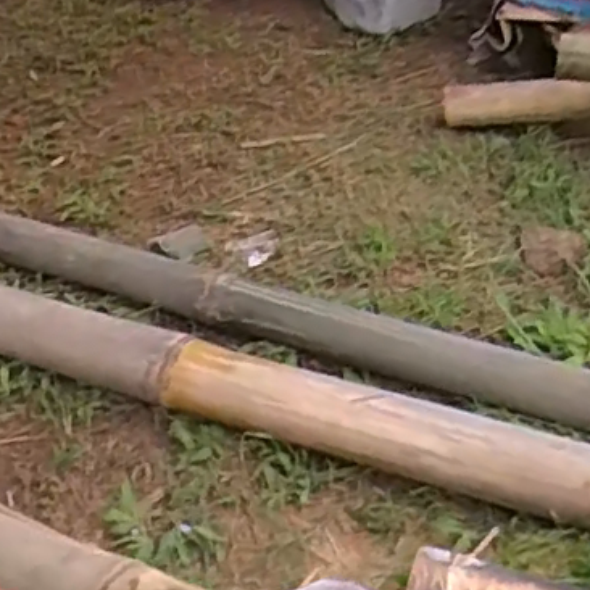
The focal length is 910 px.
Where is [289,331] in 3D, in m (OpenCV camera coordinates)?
(-0.006, 0.039, 1.000)

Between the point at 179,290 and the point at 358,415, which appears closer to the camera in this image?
the point at 358,415

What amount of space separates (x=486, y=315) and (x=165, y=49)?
0.935 m

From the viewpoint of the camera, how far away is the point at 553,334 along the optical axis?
3.243 feet

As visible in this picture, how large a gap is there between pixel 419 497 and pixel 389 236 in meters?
0.399

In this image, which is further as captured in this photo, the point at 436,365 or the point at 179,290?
the point at 179,290

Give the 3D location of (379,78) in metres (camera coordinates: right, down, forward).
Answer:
(0.141, -0.362, 1.515)

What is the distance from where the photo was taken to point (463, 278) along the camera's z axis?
3.614 ft

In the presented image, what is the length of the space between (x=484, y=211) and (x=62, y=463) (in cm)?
61.6

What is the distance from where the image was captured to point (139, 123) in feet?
4.814

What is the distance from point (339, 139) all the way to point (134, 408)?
1.936 ft

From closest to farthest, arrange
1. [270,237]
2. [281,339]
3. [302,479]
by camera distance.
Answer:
[302,479] < [281,339] < [270,237]

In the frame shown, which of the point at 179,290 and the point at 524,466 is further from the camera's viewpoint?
the point at 179,290

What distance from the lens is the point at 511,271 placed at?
1096mm

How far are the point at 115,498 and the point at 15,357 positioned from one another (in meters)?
0.208

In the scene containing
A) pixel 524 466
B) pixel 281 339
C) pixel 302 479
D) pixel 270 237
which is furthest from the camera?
pixel 270 237

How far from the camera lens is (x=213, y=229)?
121.6 cm

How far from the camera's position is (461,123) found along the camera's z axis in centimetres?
133.9

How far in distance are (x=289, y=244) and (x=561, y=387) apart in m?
0.418

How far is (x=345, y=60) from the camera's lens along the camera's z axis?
1.573 meters

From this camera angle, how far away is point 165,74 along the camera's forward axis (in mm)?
1591

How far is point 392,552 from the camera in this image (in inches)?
33.07

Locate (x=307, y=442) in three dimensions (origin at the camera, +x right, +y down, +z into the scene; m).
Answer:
(0.011, 0.140, 0.882)
